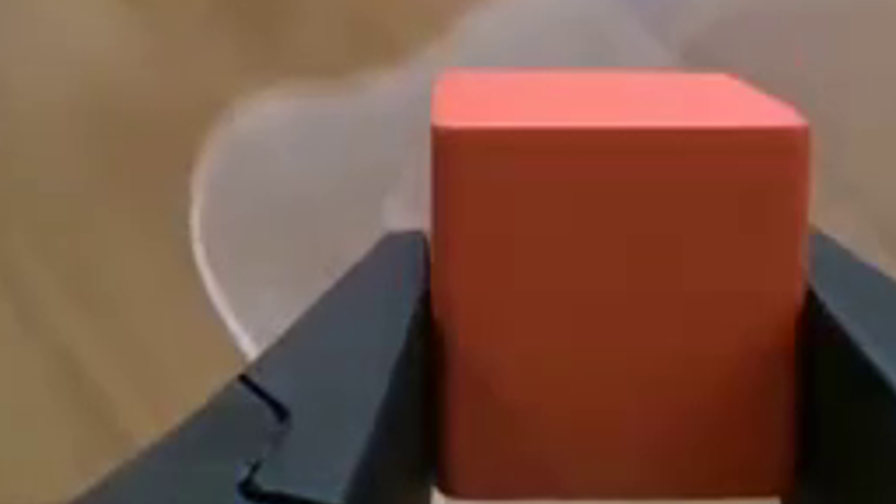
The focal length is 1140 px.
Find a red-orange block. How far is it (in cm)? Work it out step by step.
Location: (617, 215)
Endpoints: (432, 285), (803, 285)
Span in the image = 803 - 432 = 371 px
Actual span ≈ 2.8 cm
Distance = focal length × actual span / span in the image = 1140 × 2.8 / 371 = 8.6 cm
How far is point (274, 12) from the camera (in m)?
0.29
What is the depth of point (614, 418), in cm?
8.6
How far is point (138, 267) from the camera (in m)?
0.28
